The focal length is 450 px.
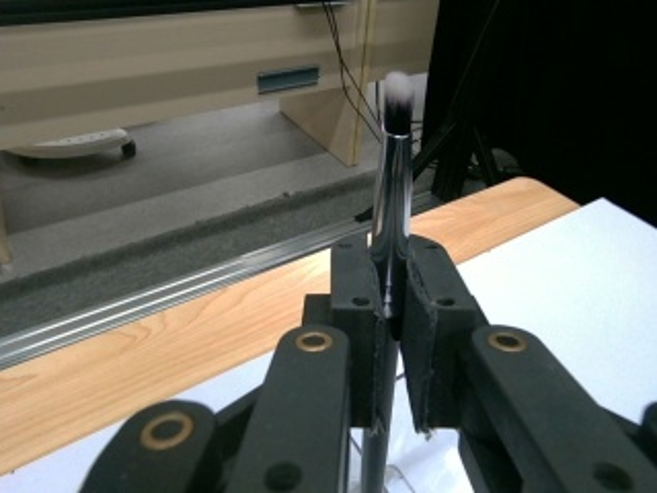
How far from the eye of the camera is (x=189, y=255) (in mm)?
1320

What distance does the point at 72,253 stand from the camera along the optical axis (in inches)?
50.99

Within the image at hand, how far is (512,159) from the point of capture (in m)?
1.58

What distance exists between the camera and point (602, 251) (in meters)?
0.44

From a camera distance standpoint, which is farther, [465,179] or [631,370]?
[465,179]

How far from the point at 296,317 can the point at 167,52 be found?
103.7cm

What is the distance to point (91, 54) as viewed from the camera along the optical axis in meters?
1.07

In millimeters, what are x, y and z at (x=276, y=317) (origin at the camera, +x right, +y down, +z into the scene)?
(-44, 60, 381)

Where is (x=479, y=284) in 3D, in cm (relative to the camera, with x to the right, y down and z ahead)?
(13.6, 3.4, 39.7)

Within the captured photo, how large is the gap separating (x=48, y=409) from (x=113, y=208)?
128.3cm

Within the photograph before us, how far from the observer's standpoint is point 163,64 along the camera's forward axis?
3.842ft

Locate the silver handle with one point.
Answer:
[393,194]

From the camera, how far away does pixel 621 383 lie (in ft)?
1.06

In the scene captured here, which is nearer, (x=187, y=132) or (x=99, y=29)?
(x=99, y=29)

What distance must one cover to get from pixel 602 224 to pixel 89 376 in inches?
20.15

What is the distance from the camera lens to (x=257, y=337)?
1.195ft

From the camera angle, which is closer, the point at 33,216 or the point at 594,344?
the point at 594,344

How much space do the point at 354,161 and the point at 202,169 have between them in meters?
0.58
